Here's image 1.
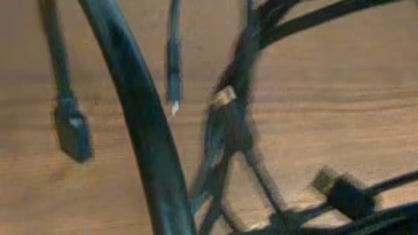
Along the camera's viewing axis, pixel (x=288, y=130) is forty-three centimetres out.
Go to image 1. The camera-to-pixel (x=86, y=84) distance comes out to thirty-eight centimetres.
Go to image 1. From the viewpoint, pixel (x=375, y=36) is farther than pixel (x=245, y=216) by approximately fourteen centimetres.
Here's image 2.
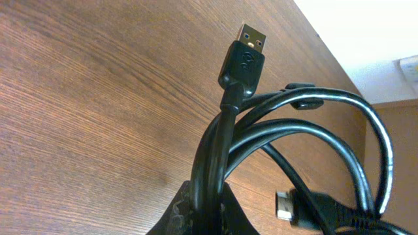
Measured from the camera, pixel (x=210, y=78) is thirty-five centimetres away.
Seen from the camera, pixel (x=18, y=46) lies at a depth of twenty-one centimetres.
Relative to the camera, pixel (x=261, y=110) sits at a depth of ten centimetres.
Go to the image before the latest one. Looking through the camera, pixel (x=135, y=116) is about eight centimetres away.
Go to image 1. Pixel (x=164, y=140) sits eight centimetres from the camera.
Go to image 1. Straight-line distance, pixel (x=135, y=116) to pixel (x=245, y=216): thirty-one centimetres.
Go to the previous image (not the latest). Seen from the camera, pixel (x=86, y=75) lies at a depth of thirty-eight centimetres.
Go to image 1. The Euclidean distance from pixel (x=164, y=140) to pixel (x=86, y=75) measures thirty-one centimetres.
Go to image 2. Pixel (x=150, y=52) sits twenty-nine centimetres from the camera.
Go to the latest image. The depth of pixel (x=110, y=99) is twenty-six centimetres.
